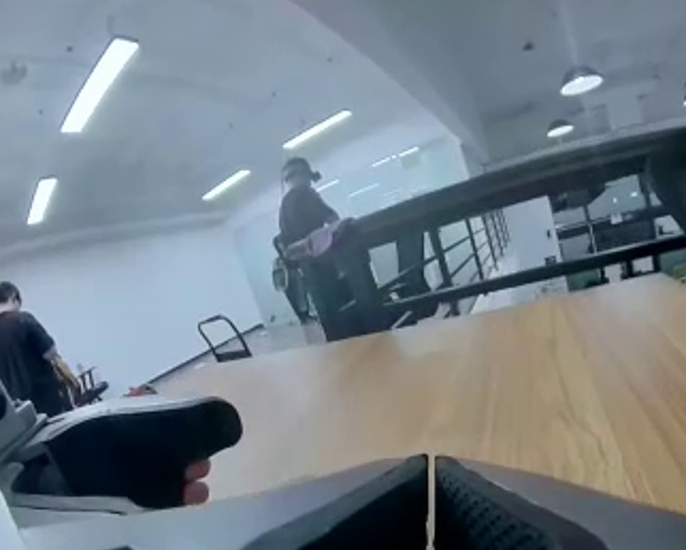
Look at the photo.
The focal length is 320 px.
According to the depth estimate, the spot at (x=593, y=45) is 2.90m from the camera.
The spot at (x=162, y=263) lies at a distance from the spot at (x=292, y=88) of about 3.80m.
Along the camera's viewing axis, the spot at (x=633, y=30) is 2.45m out.
